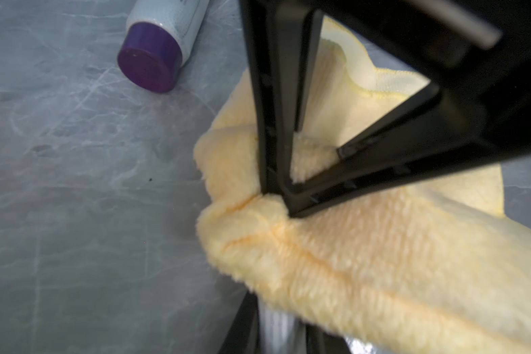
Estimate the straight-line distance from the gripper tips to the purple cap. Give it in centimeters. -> 12.2 cm.
